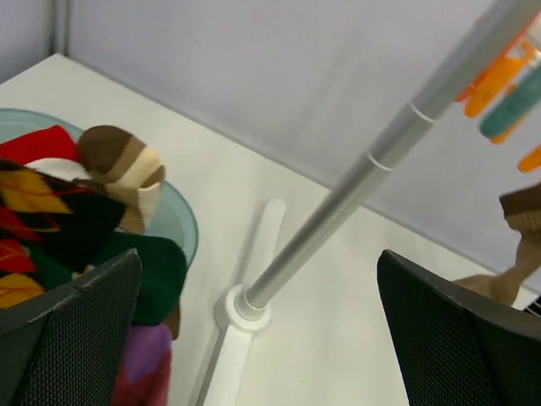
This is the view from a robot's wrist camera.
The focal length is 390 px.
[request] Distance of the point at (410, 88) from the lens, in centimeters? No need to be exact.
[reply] 56 cm
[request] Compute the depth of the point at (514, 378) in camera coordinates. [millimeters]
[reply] 70 mm
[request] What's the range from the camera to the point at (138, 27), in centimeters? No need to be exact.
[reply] 59 cm
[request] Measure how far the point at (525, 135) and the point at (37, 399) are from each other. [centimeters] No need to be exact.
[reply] 66 cm
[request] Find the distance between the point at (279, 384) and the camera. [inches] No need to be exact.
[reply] 16 in
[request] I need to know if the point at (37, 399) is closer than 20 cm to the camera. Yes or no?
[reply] yes
